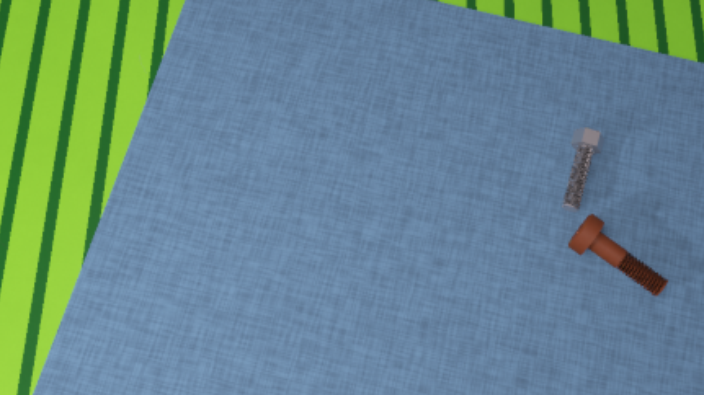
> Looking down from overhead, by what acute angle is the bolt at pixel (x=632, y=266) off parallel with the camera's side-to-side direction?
roughly 38°
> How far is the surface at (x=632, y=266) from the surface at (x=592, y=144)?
roughly 2.8 in
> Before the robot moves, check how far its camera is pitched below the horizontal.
roughly 74°
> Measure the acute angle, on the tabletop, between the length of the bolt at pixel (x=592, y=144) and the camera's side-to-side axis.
roughly 71°
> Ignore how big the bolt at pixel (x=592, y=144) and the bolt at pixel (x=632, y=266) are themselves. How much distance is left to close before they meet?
roughly 0.2 in
